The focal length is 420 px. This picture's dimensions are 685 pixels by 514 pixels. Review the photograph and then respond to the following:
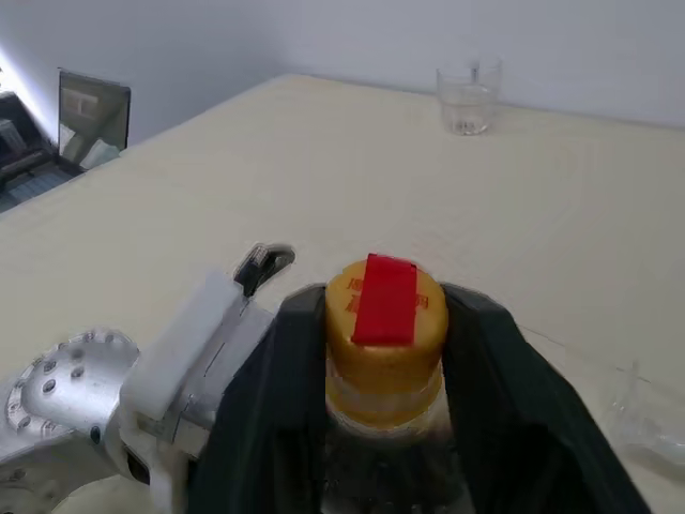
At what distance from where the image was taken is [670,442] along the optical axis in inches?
9.67

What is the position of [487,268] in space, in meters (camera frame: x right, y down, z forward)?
(0.135, 0.009, 0.379)

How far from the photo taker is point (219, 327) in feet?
0.404

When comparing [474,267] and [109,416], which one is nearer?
[109,416]

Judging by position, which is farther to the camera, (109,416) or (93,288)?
(93,288)

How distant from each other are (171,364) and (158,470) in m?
0.059

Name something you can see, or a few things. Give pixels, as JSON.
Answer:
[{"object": "wine glass", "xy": [642, 411]}]

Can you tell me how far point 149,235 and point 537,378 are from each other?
0.498 meters

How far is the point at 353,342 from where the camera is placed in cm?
8.3

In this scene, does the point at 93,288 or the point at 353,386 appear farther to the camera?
the point at 93,288

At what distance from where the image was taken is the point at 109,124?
86.0 cm

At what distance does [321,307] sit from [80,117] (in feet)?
3.463

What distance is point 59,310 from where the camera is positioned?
1.366 ft

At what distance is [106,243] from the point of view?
1.607ft

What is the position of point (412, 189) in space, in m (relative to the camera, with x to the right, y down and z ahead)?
(0.088, -0.080, 0.491)

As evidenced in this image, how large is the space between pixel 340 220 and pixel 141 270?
0.219 meters

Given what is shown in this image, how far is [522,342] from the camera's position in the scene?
0.228ft

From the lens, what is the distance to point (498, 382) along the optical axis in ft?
0.211
